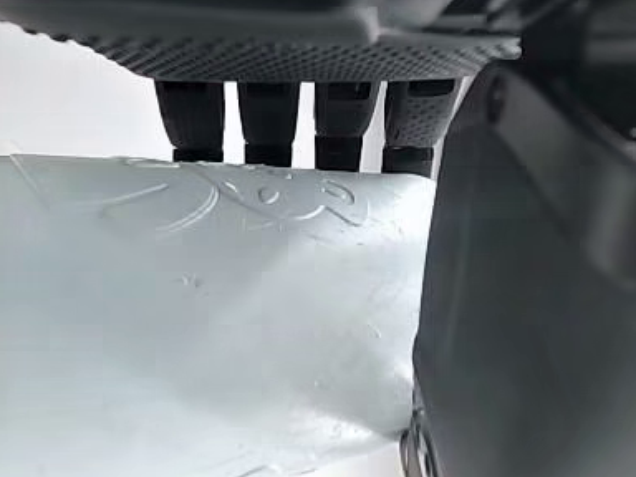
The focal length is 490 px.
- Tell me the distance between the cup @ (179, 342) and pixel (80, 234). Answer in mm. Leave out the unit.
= 25
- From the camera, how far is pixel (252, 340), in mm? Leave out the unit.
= 89
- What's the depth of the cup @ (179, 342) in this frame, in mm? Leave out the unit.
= 83
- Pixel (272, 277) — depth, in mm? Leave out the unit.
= 92
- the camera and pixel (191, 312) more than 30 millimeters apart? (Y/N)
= Y
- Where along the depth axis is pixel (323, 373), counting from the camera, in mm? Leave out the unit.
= 96
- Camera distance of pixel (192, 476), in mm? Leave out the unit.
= 84
